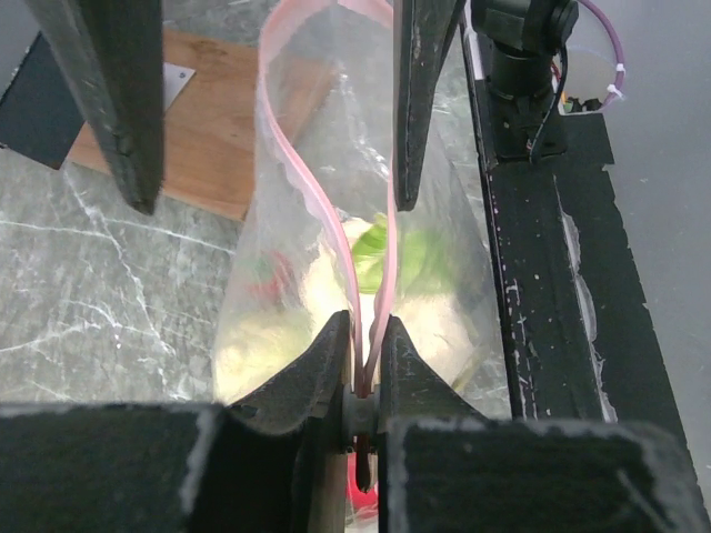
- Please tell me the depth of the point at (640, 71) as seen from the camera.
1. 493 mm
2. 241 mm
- 1
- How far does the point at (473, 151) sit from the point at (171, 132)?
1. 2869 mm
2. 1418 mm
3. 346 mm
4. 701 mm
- 3
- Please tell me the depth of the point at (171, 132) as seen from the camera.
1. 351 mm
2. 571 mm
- 2
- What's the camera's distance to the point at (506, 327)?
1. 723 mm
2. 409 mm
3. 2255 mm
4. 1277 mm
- 2
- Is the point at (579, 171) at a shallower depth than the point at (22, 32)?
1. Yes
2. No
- 2
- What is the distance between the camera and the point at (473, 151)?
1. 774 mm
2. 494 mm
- 2
